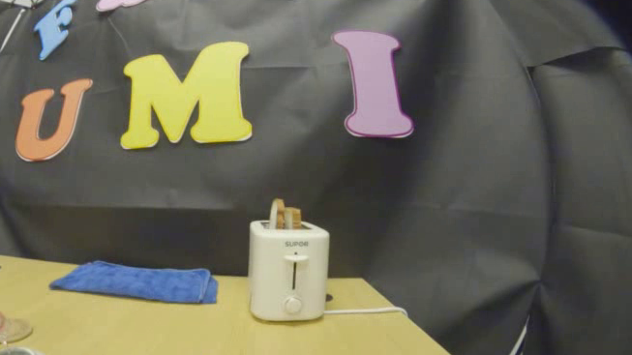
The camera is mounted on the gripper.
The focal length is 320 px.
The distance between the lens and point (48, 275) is 499 millimeters.
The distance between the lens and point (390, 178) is 676 millimeters.
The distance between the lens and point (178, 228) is 666 millimeters.
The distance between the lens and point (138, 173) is 684 millimeters.
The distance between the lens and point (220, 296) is 544 millimeters.
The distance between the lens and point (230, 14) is 745 millimeters.
